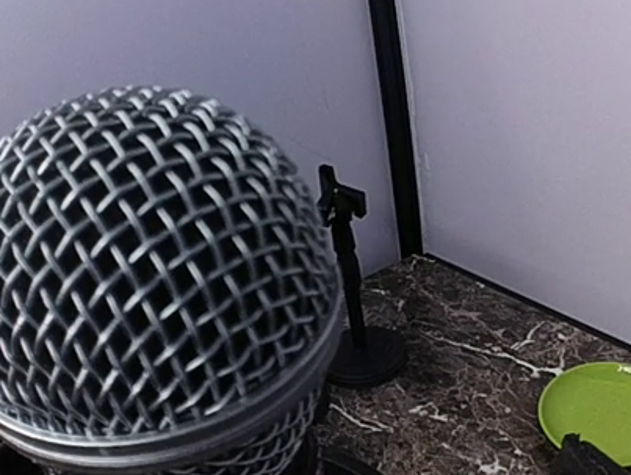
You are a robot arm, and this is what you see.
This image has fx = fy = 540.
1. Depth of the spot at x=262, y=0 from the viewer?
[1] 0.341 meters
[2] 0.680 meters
[2] 0.680 meters
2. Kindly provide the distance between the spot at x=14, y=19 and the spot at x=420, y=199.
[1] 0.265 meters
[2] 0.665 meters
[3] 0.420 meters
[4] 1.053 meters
[2] 0.665 meters
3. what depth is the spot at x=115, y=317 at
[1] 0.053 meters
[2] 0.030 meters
[1] 0.053 meters
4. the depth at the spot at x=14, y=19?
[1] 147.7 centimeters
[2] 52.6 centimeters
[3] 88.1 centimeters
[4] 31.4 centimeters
[2] 52.6 centimeters
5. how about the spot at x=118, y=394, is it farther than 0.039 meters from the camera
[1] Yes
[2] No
[1] Yes
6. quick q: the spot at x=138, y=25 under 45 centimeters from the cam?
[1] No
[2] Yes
[1] No
